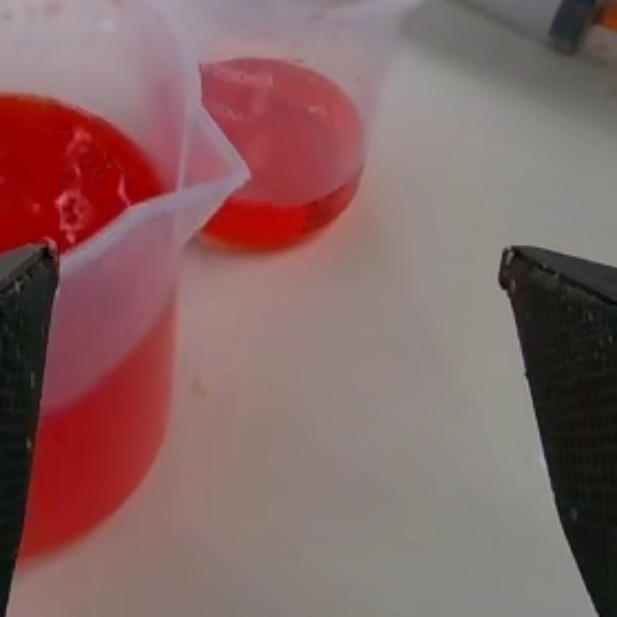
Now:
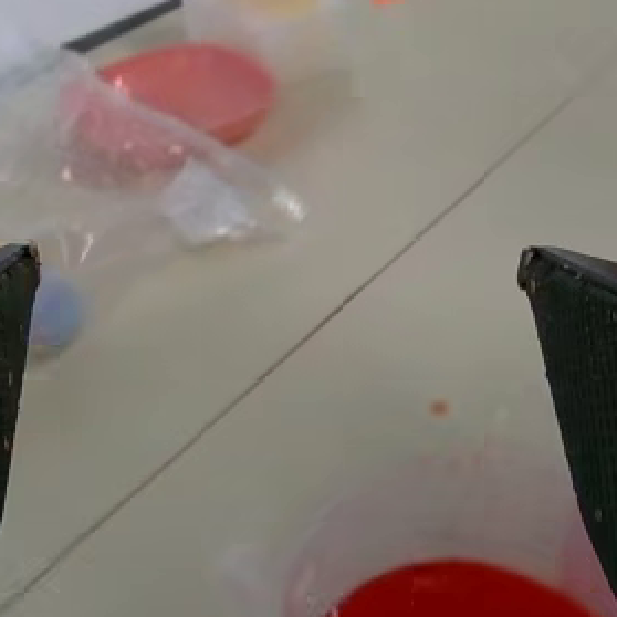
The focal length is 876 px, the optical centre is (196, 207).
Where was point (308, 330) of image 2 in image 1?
out of view
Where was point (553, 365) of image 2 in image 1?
on the gripper
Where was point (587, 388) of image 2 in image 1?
on the gripper
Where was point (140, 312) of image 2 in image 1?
out of view
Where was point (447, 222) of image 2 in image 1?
out of view
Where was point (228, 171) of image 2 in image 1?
out of view
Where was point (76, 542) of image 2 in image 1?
out of view
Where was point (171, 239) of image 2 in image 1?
out of view
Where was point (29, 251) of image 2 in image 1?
on the gripper
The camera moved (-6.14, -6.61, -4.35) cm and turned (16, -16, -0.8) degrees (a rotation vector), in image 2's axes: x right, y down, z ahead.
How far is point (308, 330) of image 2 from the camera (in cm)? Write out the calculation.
Match in image 1: out of view, so can't triangulate
Depth by eye ≈ 42.7 cm
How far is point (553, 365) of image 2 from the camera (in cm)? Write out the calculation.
Match in image 1: it moves with the camera, so can't triangulate
Depth by eye ≈ 9.7 cm
